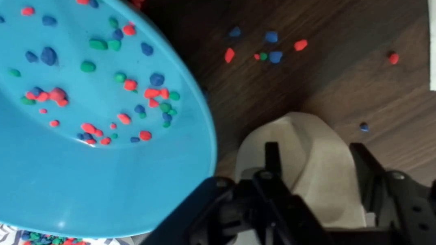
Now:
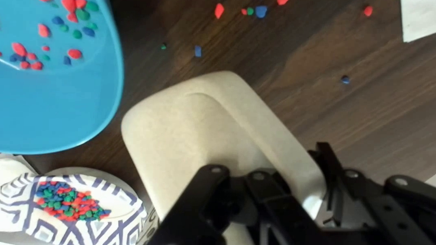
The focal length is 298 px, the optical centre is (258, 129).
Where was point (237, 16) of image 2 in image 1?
[248, 60]
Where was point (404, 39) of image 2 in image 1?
[432, 87]
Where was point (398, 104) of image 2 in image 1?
[420, 152]
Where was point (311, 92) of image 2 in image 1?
hidden
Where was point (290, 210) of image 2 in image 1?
on the gripper
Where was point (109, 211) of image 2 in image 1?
out of view
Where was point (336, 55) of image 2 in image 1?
[355, 102]
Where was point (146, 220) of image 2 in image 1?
out of view
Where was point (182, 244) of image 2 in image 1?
on the gripper
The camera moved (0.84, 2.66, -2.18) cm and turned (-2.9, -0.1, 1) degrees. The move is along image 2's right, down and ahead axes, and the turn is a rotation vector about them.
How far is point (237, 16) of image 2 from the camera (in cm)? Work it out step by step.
Same point in image 1: (248, 60)
Lens distortion: small
With the camera's turn undone = (248, 60) rotated by (2.9, 0.1, -1) degrees = (247, 44)
Shift in y = 44 − 16 = 28 px
Pixels from centre = 44 − 129 = -85 px
Depth = (focal length × move down − pixels from centre × move ahead) ÷ shift = (298 × 2.66 − (-85) × (-2.18)) ÷ 28 = (792.68 − 185.3) ÷ 28 = 607.38 ÷ 28 = 21.7 cm
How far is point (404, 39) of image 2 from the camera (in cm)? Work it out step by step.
Same point in image 1: (432, 87)
Lens distortion: small
With the camera's turn undone = (432, 87) rotated by (2.9, 0.1, -1) degrees = (433, 68)
Shift in x = 433 − 404 = 29 px
Pixels from centre = 433 − 258 = 175 px
Depth = (focal length × move right − pixels from centre × move ahead) ÷ shift = (298 × 0.84 − 175 × (-2.18)) ÷ 29 = (250.32 − (-381.5)) ÷ 29 = 631.82 ÷ 29 = 21.8 cm
